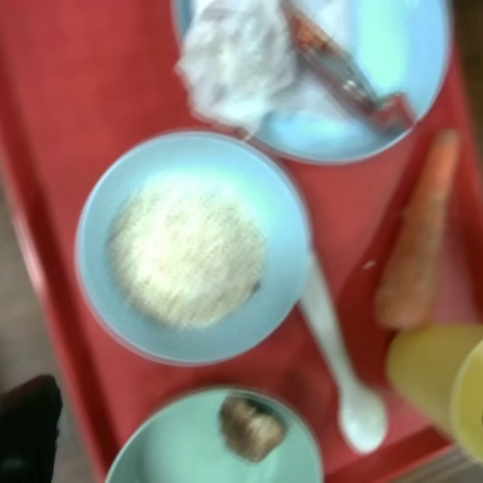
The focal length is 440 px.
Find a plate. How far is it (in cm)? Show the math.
Pixel: (205, 154)
Edges: (122, 342), (263, 154)
Apparent size = √((263 - 122)² + (342 - 154)²) = 235 px
True size ≈ 12.1 cm
Distance from the camera = focal length × true size / apparent size = 440 × 12.1 / 235 = 22.7 cm
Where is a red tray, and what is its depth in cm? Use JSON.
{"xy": [71, 58], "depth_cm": 24.6}
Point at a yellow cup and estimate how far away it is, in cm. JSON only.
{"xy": [447, 360], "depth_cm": 24.0}
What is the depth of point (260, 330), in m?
0.234
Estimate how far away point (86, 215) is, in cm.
21.1
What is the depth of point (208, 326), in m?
0.250
